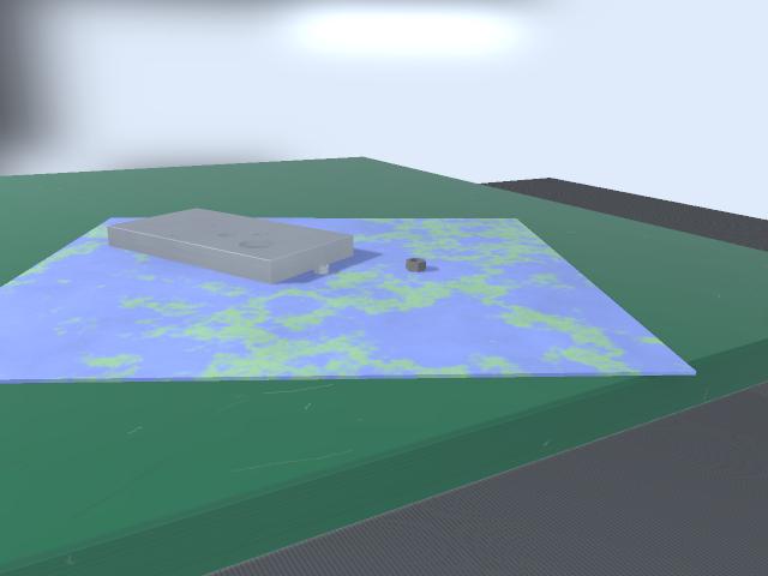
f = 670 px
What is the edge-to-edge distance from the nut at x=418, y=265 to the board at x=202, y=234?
5.1 cm
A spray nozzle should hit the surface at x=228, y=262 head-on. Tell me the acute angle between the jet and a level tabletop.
0°
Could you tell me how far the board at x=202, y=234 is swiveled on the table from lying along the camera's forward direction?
57°
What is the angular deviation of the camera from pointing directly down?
72°
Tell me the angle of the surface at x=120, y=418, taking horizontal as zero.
0°
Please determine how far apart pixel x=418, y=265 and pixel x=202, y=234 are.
16.6 cm
